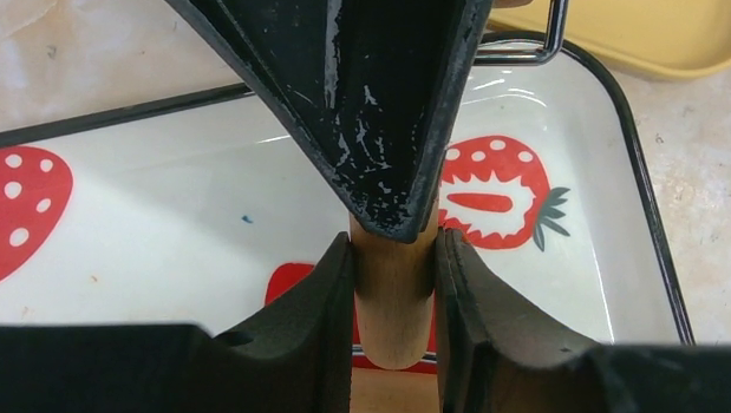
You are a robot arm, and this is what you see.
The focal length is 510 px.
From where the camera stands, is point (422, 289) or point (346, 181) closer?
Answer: The nearer to the camera, of point (422, 289) and point (346, 181), is point (346, 181).
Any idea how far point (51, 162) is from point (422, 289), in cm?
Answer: Measured point to point, point (51, 162) and point (422, 289) are 17.5 centimetres apart.
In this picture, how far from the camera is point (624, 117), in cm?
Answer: From the viewpoint of this photo, point (624, 117) is 18.6 centimetres away.
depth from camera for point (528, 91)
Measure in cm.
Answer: In camera coordinates, point (528, 91) has a depth of 20.5 centimetres.
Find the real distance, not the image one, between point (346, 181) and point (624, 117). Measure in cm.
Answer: The actual distance between point (346, 181) and point (624, 117) is close to 13.1 centimetres.
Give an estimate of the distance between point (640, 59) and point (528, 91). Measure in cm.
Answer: The distance from point (640, 59) to point (528, 91) is 4.9 centimetres.
